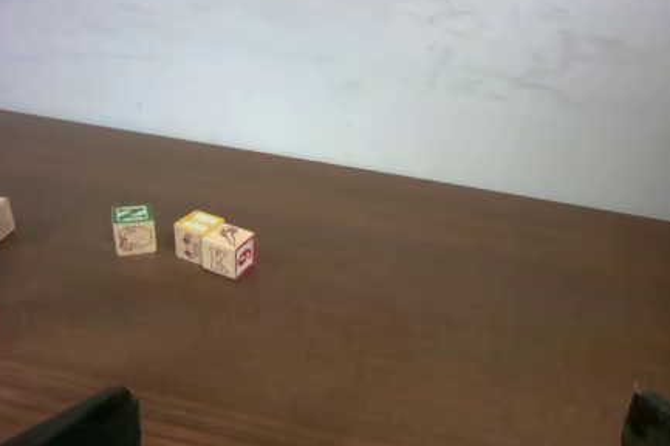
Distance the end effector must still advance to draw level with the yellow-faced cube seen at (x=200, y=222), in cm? 30.3 centimetres
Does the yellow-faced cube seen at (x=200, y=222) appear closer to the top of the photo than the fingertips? yep
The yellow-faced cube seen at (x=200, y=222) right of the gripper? nope
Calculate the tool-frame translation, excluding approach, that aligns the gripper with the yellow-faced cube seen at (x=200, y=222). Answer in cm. 14.8 centimetres left / 9.3 centimetres down
